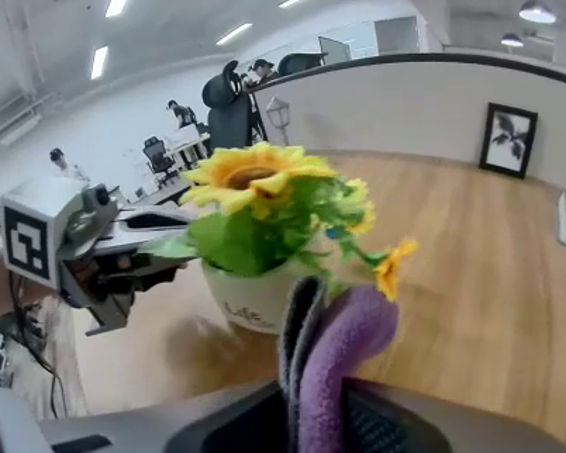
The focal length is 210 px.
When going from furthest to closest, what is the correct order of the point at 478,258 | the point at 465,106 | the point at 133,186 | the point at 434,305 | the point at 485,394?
the point at 133,186, the point at 465,106, the point at 478,258, the point at 434,305, the point at 485,394

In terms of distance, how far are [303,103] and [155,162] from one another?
5.12m

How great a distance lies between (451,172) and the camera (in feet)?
1.27

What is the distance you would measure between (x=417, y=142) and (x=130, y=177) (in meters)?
5.74

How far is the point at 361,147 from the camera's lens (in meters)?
0.61

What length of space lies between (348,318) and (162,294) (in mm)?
302

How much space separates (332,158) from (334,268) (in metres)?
0.44

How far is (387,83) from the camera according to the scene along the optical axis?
46.4cm

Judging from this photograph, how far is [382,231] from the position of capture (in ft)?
0.92

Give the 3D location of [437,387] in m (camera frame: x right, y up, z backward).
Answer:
(0.117, -0.119, -0.105)

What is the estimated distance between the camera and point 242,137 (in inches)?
34.39

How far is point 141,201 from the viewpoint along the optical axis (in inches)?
177.98

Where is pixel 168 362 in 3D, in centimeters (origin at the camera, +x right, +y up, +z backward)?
(-13.4, -14.4, -19.4)

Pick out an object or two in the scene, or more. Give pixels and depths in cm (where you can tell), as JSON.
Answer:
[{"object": "white pot", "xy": [238, 300]}, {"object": "cloth", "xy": [347, 339], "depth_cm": 8.4}]

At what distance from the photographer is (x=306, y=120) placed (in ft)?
2.24

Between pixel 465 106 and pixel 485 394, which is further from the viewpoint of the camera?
pixel 465 106

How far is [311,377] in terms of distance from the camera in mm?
72

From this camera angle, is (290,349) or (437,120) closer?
(290,349)
